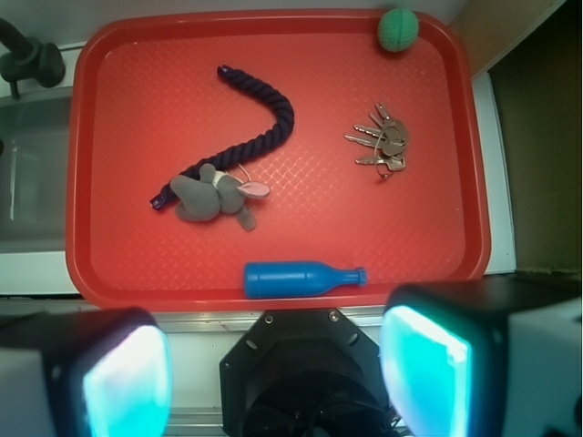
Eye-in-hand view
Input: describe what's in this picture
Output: A red tray holds a dark blue rope, a grey plush toy with pink ears, a bunch of keys, a blue bottle and a green ball, with black gripper parts at the bottom edge.
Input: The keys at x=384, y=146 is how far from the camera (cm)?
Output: 30.3 cm
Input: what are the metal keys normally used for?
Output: opening and closing locks
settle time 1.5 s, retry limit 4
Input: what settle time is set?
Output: The settle time is 1.5 s.
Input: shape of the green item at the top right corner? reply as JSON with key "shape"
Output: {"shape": "sphere"}
